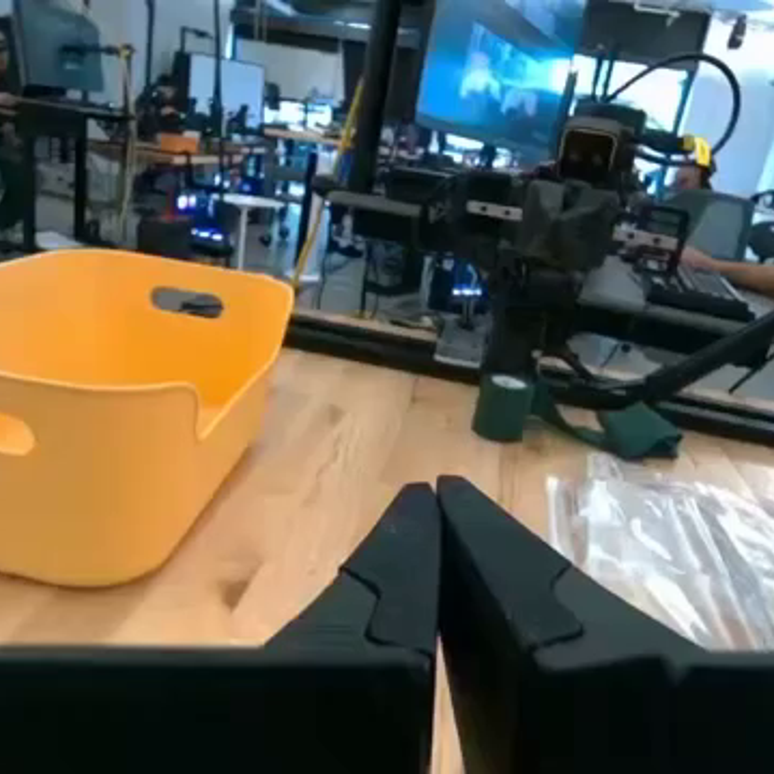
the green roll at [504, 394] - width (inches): 1.8
